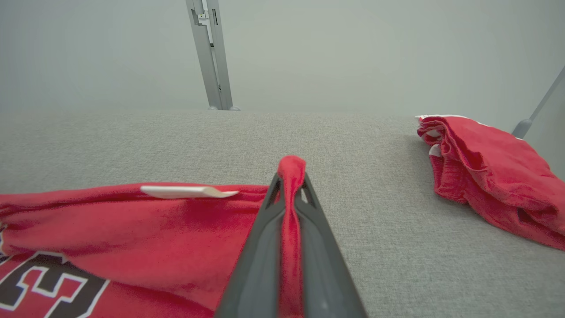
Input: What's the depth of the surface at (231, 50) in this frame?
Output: 60.7 cm, roughly.
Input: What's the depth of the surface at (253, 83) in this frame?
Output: 65.8 cm, roughly.
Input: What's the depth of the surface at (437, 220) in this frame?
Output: 19.7 cm, roughly.
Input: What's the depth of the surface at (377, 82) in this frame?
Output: 62.8 cm, roughly.
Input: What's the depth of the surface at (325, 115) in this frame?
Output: 37.7 cm, roughly.
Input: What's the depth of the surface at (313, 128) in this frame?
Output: 33.4 cm, roughly.
